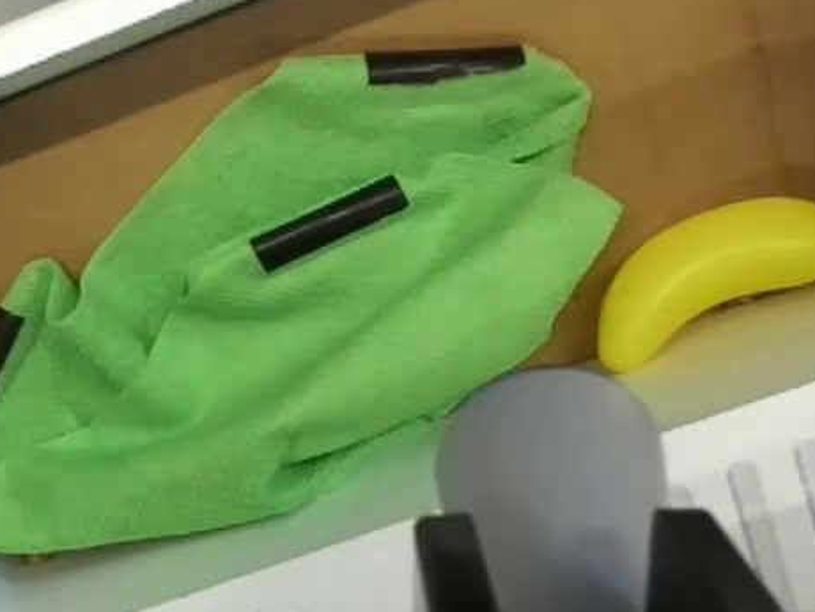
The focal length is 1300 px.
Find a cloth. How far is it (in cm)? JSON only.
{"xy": [213, 376], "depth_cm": 43.9}
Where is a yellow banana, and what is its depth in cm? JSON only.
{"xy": [764, 243], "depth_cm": 41.6}
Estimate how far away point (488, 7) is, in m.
0.411
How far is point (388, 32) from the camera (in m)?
0.414
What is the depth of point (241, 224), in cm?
43.0
